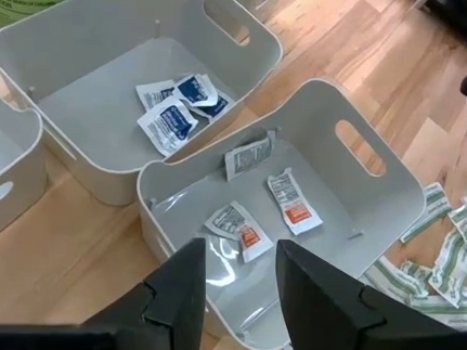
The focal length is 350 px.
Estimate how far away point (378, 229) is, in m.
0.294
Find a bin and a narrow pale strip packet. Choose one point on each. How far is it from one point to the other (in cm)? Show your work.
Bin: pixel (368, 205), depth ≈ 31.5 cm
Narrow pale strip packet: pixel (300, 217), depth ≈ 32.2 cm
Difference across the image ≈ 6.1 cm
Depth difference = 32.2 - 31.5 = 0.7 cm
Distance = √(difference across the image² + depth difference²) = √(6.1² + 0.7²) = 6.1 cm
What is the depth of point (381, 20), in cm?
48.5
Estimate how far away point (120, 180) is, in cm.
22.7
